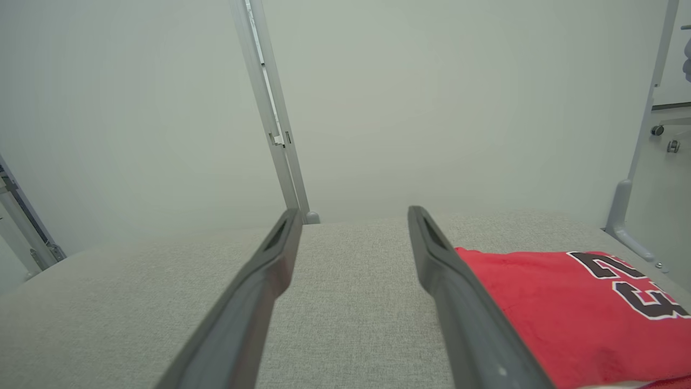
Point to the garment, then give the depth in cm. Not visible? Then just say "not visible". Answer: [562, 307], 22.7 cm
